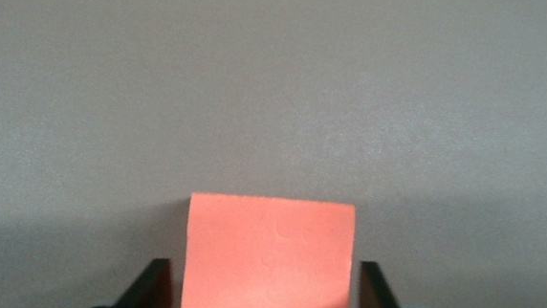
Q: you're the gripper. is the orange block less than 4.5 inches from your fingertips? Reply YES or NO.
A: YES.
